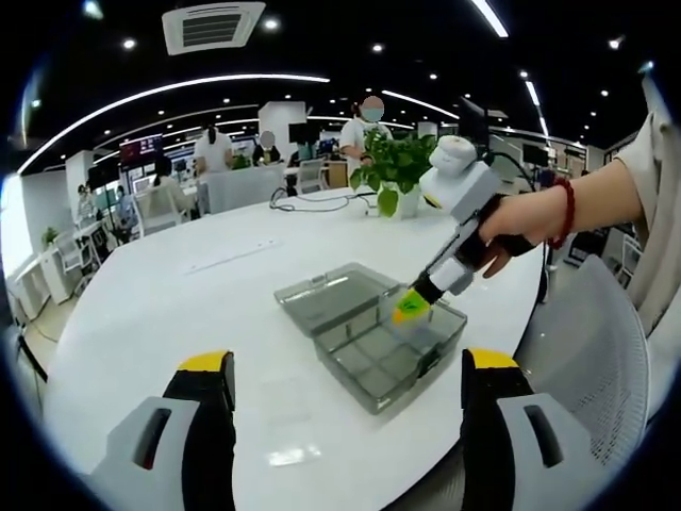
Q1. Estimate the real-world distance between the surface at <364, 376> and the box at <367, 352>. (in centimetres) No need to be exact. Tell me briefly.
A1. roughly 4 centimeters

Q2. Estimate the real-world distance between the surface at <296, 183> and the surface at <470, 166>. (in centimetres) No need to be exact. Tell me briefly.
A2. roughly 308 centimeters

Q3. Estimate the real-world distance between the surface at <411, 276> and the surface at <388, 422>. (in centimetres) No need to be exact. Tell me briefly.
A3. roughly 29 centimeters

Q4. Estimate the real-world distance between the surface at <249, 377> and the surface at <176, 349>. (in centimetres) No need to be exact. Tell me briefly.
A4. roughly 14 centimeters

